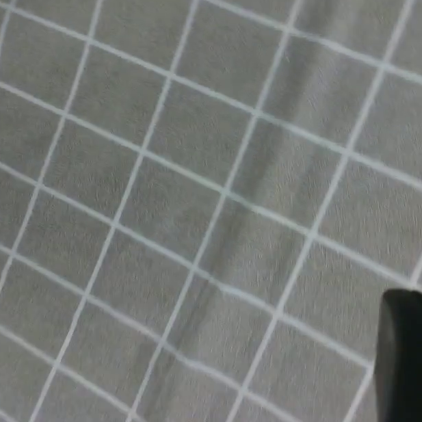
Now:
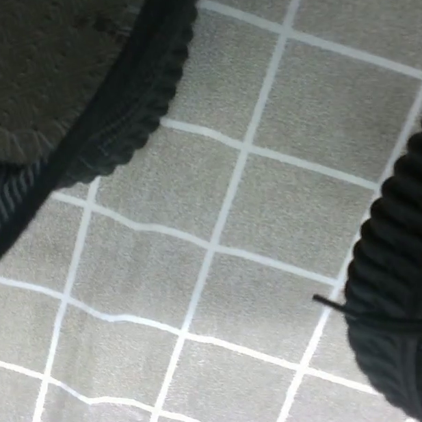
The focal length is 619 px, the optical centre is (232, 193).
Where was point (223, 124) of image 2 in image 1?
[295, 215]
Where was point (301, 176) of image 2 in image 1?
[348, 262]
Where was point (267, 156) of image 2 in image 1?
[323, 243]
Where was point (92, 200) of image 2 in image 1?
[196, 260]
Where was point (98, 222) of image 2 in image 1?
[196, 278]
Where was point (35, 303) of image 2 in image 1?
[139, 337]
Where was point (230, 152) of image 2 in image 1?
[297, 237]
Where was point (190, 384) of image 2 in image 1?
out of view
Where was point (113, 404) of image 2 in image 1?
out of view
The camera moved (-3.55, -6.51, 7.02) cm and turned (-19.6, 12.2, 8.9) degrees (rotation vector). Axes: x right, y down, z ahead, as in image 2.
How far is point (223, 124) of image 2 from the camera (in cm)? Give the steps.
Same point in image 1: (295, 215)
Lens distortion: small
With the camera's turn undone = (295, 215) rotated by (19.6, -12.2, -8.9) degrees = (147, -3)
Parallax in y = -3 − 124 = -127 px
Pixels from centre = -3 − 193 = -196 px
Depth = (focal length × move down − pixels from centre × move ahead) ÷ parallax = (619 × (-6.51) − (-196) × 7.02) ÷ (-127) = (-4029.69 − (-1375.92)) ÷ (-127) = -2653.77 ÷ (-127) = 20.9 cm
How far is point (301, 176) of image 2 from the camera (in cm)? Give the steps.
Same point in image 1: (348, 262)
Lens distortion: small
With the camera's turn undone = (348, 262) rotated by (19.6, -12.2, -8.9) degrees = (208, 39)
Parallax in y = 39 − 176 = -137 px
Pixels from centre = 39 − 193 = -154 px
Depth = (focal length × move down − pixels from centre × move ahead) ÷ parallax = (619 × (-6.51) − (-154) × 7.02) ÷ (-137) = (-4029.69 − (-1081.08)) ÷ (-137) = -2948.61 ÷ (-137) = 21.5 cm
